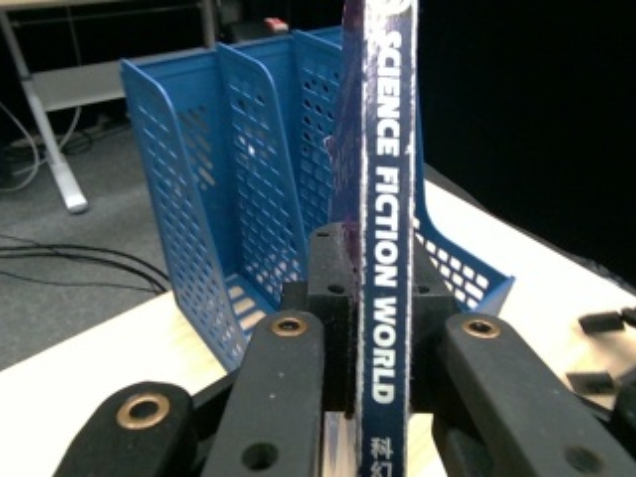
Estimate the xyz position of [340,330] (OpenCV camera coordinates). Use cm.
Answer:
(0.4, 1.8, 8.4)

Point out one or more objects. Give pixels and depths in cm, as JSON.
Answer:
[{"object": "rack", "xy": [241, 187], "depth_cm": 44.0}]

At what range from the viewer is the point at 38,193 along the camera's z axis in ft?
5.397

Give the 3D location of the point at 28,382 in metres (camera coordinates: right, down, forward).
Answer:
(-0.279, 0.139, 0.417)

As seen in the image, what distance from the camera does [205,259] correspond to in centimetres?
35.1

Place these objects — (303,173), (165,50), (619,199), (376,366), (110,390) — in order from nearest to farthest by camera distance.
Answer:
(376,366) → (110,390) → (303,173) → (619,199) → (165,50)

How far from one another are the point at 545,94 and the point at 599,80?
0.144 m

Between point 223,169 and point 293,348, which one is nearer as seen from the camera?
point 293,348

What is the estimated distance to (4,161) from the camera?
146.1 cm

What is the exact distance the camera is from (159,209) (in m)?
0.396

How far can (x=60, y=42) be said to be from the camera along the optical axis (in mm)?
1551

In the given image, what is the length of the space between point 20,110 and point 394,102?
2028mm

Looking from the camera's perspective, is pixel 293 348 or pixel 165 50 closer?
pixel 293 348

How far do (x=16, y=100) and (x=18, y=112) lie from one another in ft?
0.167

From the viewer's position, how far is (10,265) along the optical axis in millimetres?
1363

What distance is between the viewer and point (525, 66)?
3.935ft

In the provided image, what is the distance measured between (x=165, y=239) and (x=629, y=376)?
45.1 centimetres

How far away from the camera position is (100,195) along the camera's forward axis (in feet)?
5.439
